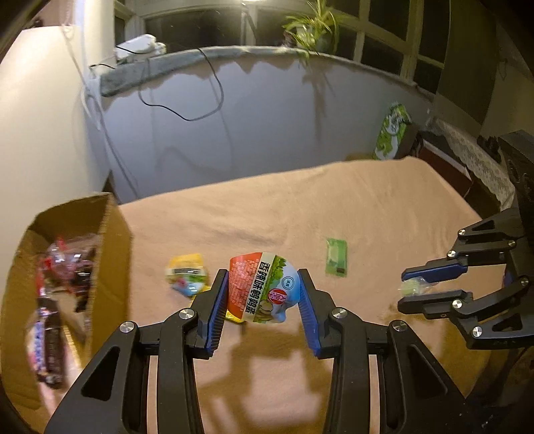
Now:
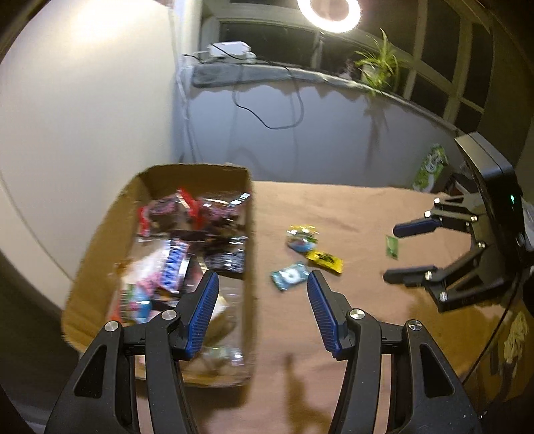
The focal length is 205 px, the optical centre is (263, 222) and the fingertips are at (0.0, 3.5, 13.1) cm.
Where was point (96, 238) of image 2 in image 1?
[4, 310]
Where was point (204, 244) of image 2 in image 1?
[76, 303]
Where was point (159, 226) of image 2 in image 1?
[51, 282]
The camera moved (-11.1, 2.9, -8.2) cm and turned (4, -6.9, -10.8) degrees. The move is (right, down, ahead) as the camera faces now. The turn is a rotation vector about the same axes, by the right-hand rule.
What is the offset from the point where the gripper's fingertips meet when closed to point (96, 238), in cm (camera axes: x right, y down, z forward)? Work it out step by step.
Match in image 1: (4, 310)
Lens distortion: too large to triangulate
Estimated depth ≈ 16.6 cm
Right of the camera ≈ -17.9 cm
Down from the camera ≈ 1.7 cm
From the fingertips = (right, down, depth) - fingertips = (-17.9, 1.7, 16.6) - (0.0, 3.5, 13.1) = (-17.9, -1.8, 3.5) cm
Is that point where the fingertips would close? no
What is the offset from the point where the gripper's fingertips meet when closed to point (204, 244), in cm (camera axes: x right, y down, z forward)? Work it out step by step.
Match in image 1: (76, 303)
Lens distortion: too large to triangulate
Estimated depth ≈ 22.3 cm
Right of the camera ≈ -6.6 cm
Down from the camera ≈ 2.4 cm
From the fingertips = (right, down, depth) - fingertips = (-6.6, 2.4, 22.3) - (0.0, 3.5, 13.1) = (-6.6, -1.1, 9.2) cm
Is that point where the fingertips would close? no
